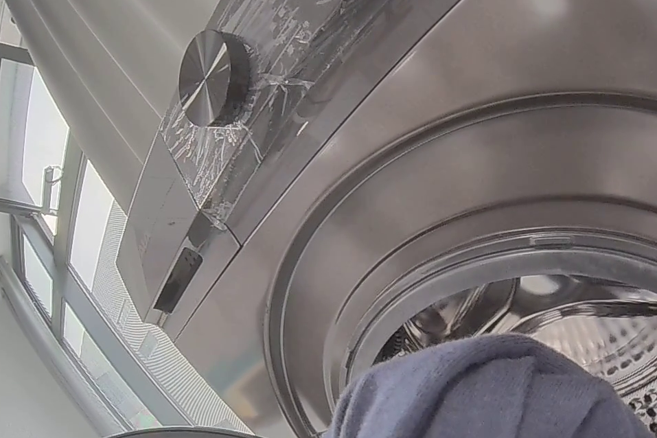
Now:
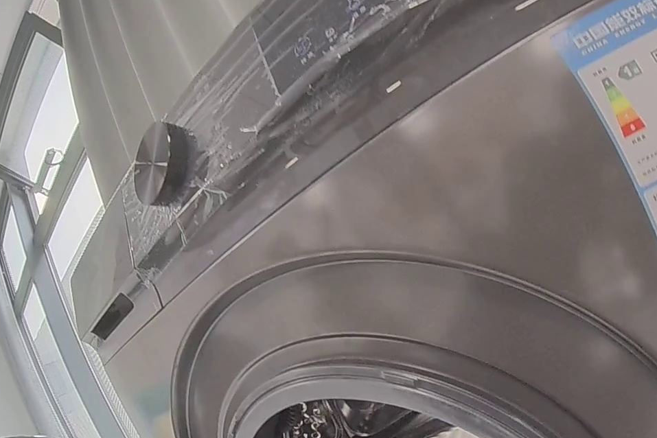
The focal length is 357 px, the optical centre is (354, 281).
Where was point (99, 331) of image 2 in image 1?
[164, 305]
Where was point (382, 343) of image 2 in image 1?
[523, 208]
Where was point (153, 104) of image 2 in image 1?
[145, 91]
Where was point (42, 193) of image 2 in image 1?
[50, 214]
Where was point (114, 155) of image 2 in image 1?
[115, 152]
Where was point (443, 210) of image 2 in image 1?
[576, 39]
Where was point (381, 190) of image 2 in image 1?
[504, 30]
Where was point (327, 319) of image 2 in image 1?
[454, 197]
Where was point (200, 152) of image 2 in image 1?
[261, 53]
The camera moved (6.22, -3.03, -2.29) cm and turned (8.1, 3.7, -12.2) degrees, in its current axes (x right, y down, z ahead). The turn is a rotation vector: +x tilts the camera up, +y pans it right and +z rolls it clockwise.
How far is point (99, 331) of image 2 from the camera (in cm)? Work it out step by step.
In image 1: (164, 305)
Lens distortion: too large to triangulate
Estimated depth ≈ 35.2 cm
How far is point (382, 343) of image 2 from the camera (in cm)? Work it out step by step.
In image 1: (523, 208)
Lens distortion: too large to triangulate
Estimated depth ≈ 20.1 cm
